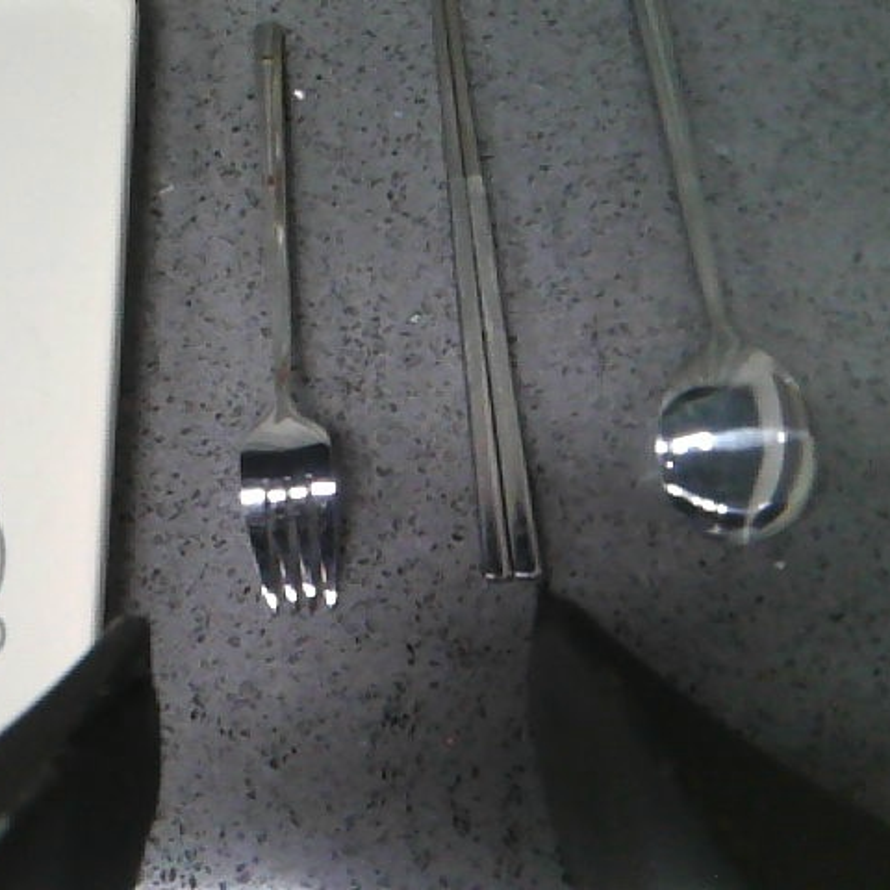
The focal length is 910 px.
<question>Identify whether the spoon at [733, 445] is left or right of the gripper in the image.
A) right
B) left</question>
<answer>A) right</answer>
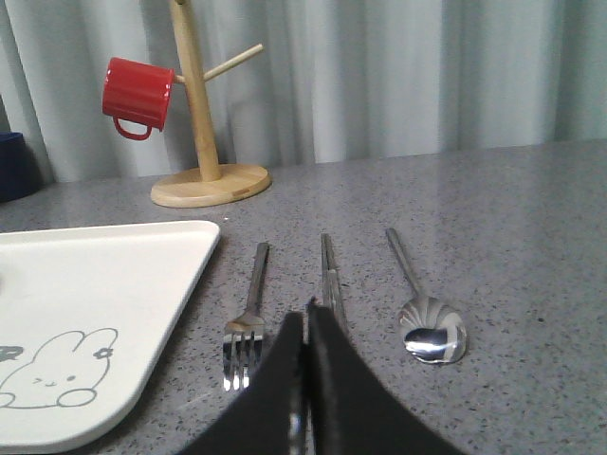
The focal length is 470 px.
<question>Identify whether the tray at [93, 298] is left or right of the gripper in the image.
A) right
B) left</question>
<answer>B) left</answer>
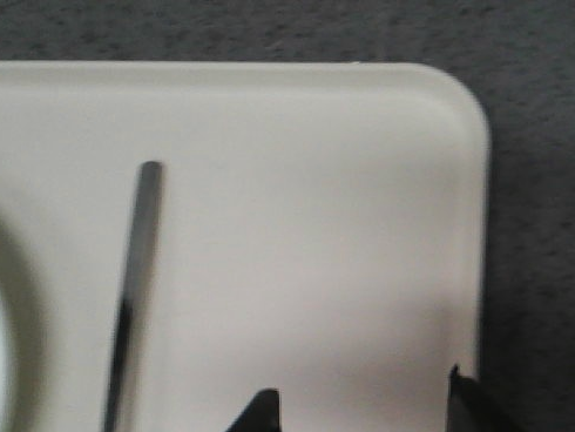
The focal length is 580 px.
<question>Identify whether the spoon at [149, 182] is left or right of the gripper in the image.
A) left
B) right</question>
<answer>A) left</answer>
